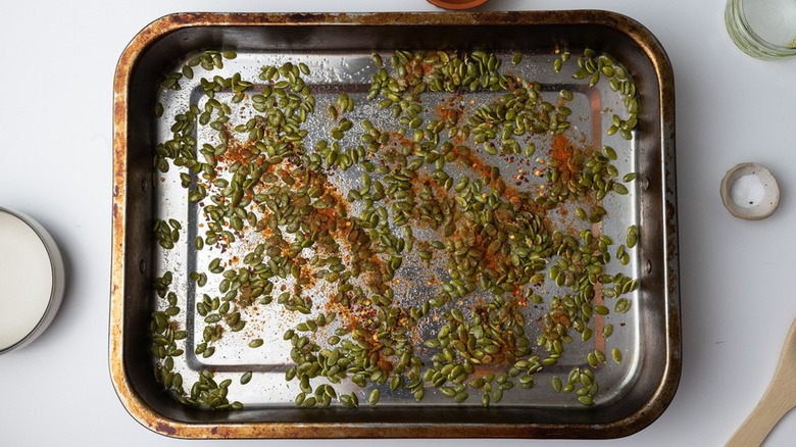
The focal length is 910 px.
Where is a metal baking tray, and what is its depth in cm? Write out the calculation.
Pixel: (415, 280)
Endpoints: (113, 235), (673, 222)
Size in the image = √((673 − 113)² + (235 − 222)²) = 560 px
Actual size ≈ 39.5 cm
Distance from the camera = focal length × actual size / size in the image = 910 × 39.5 / 560 = 64.2 cm
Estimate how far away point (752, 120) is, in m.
0.647
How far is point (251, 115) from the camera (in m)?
0.653
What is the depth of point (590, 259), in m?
0.643
